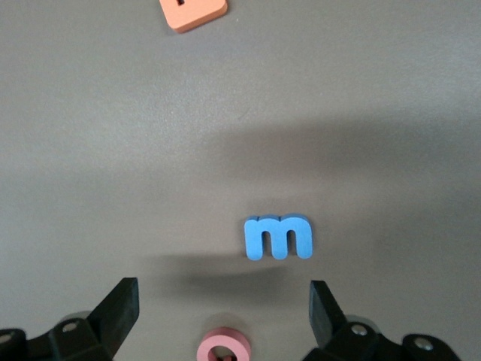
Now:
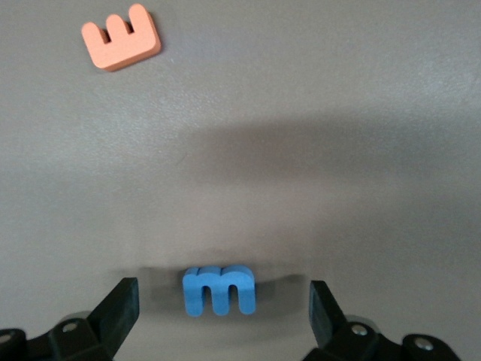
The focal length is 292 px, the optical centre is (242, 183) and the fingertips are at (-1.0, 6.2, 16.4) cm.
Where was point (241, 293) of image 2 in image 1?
[299, 238]
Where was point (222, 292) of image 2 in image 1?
[281, 236]
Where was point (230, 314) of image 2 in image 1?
[288, 258]
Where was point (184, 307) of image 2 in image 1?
[245, 253]
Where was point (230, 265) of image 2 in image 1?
[287, 214]
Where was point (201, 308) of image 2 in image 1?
[260, 252]
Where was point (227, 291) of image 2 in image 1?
[285, 236]
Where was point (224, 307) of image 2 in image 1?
[282, 251]
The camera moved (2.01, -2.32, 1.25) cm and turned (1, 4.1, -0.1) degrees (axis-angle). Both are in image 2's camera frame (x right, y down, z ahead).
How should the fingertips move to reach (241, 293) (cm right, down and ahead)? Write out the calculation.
Match in image 1: (299, 238)
Lens distortion: small
With the camera's turn undone = (299, 238) rotated by (-1, -4.1, 0.1) degrees = (278, 243)
Shift in y = 243 - 293 = -50 px
Pixels from centre = 243 - 183 = 60 px
Depth = (focal length * move down - pixels from centre * move ahead) / shift = (292 * (-2.32) - 60 * 1.25) / (-50) = (-677.44 - 75) / (-50) = -752.44 / (-50) = 15.0 cm
Right of the camera = (x - centre x) * depth / focal length = (241 - 242) * 15.0 / 292 = -0.1 cm
Down from the camera = (y - centre y) * depth / focal length = (293 - 183) * 15.0 / 292 = 5.7 cm
Offset = (right, down, depth) - fingertips = (-0.1, 5.7, 15.0) - (-1.0, 6.2, 16.4) = (0.9, -0.5, -1.4) cm
Between the fingers? yes
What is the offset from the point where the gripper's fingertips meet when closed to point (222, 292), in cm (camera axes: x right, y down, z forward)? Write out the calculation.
Match in image 1: (281, 236)
Lens distortion: small
With the camera's turn undone = (281, 236) rotated by (-1, -4.1, 0.1) degrees = (260, 241)
Shift in y = 241 - 292 = -51 px
Pixels from centre = 241 - 183 = 58 px
Depth = (focal length * move down - pixels from centre * move ahead) / shift = (292 * (-2.32) - 58 * 1.25) / (-51) = (-677.44 - 72.5) / (-51) = -749.94 / (-51) = 14.7 cm
Right of the camera = (x - centre x) * depth / focal length = (222 - 242) * 14.7 / 292 = -1.0 cm
Down from the camera = (y - centre y) * depth / focal length = (292 - 183) * 14.7 / 292 = 5.5 cm
Offset = (right, down, depth) - fingertips = (-1.0, 5.5, 14.7) - (-1.0, 6.2, 16.4) = (0.0, -0.7, -1.7) cm
Between the fingers? yes
